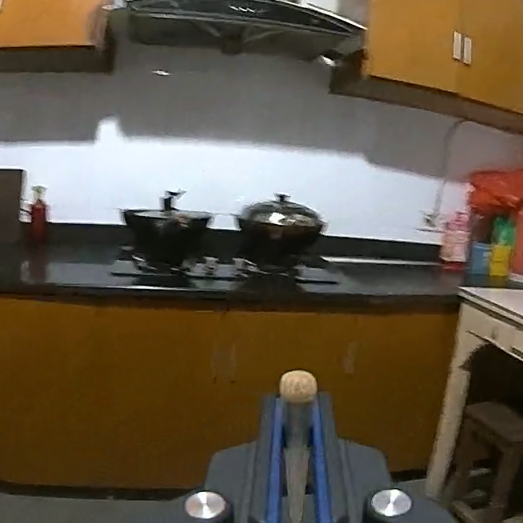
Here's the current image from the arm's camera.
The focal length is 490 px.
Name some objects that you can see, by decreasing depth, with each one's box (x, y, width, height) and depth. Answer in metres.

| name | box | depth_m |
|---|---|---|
| yellow detergent bottle | [489, 215, 24, 66] | 2.122 |
| red sauce bottle | [28, 186, 21, 59] | 1.718 |

